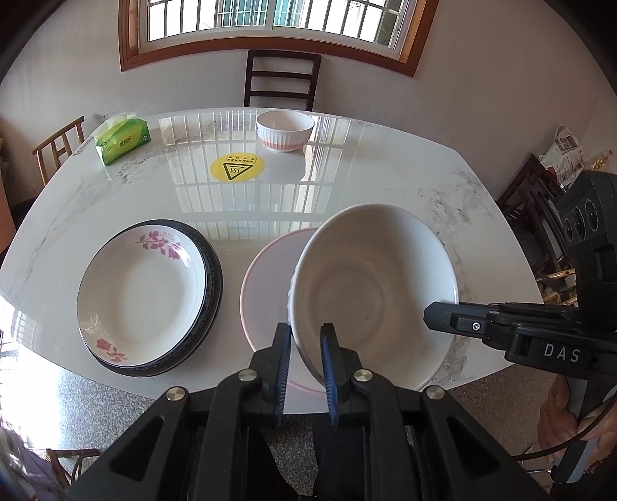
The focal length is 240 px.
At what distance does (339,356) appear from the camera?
8.7 cm

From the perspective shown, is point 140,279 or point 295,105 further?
point 295,105

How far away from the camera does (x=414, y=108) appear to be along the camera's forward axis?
1018mm

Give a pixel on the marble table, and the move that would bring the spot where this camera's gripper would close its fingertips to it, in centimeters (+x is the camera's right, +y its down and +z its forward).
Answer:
(386,185), offset (15.7, -19.0, 28.7)

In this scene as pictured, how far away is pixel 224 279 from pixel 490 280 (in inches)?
17.30

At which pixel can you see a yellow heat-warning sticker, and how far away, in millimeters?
(237, 168), 382 millimeters

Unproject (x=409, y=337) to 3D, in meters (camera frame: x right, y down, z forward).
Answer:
(0.073, 0.050, 0.149)

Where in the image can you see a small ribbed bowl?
(284,130)

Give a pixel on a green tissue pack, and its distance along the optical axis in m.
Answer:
(122, 141), 0.353 m

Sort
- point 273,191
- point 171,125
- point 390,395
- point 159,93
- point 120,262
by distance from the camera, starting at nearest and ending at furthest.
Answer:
1. point 390,395
2. point 120,262
3. point 273,191
4. point 171,125
5. point 159,93

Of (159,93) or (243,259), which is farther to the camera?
(159,93)

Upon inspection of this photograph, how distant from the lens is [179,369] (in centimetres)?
20.1

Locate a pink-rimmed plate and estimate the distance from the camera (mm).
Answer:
(266, 278), 189 mm

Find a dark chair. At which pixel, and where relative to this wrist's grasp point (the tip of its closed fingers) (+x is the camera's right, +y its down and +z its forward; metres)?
[282,79], offset (-0.104, -0.935, 0.744)

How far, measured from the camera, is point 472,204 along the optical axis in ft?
1.504

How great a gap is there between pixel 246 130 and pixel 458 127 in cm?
141.5

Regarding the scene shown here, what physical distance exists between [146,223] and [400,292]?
29.4cm

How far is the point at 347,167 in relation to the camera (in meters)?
0.431

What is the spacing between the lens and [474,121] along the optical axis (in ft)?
3.380

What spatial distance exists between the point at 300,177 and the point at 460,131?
1.457 meters

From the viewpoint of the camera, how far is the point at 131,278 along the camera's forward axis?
0.749ft

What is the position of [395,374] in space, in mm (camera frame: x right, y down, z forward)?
(59, 70, 134)

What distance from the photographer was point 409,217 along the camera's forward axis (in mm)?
143
